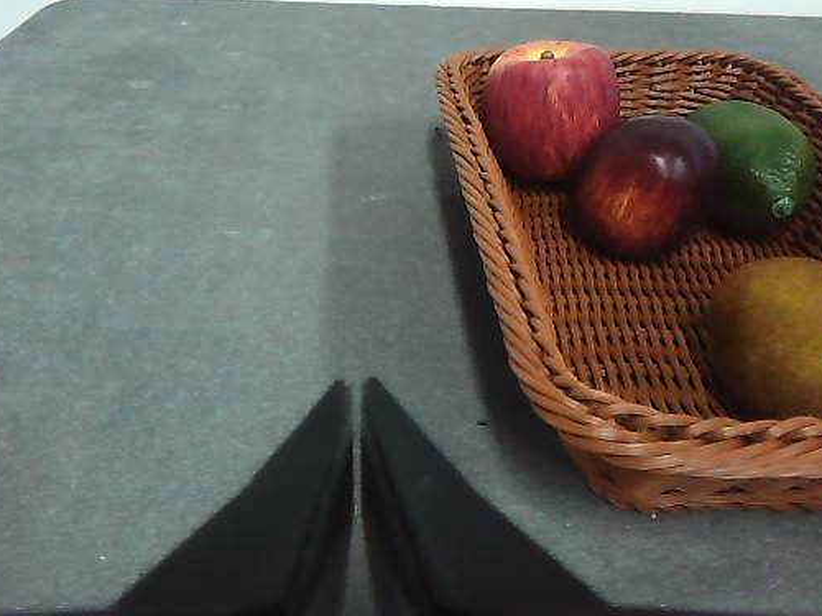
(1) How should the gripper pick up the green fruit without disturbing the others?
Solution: Grasp gently from above, then lift straight up.
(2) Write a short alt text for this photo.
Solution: A robot gripper points toward a gray surface beside a woven brown basket holding several fruits.
(3) I'm wondering whether the dark red fruit seen at (x=645, y=183) is less wide than 0.1 m. Write 1 for yes and 0 for no.
Solution: 1
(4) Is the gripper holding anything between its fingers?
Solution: No, the gripper's fingers have nothing between them.
